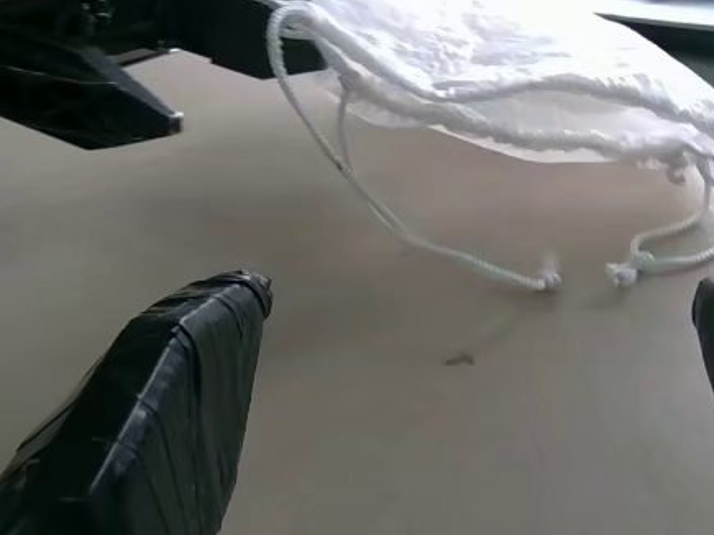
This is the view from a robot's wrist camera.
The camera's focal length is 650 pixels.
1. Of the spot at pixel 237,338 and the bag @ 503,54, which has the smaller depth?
the spot at pixel 237,338
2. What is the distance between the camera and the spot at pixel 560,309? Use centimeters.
19.6 centimeters
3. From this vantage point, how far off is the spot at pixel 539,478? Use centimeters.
14.7 centimeters
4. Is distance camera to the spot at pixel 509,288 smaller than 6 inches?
no
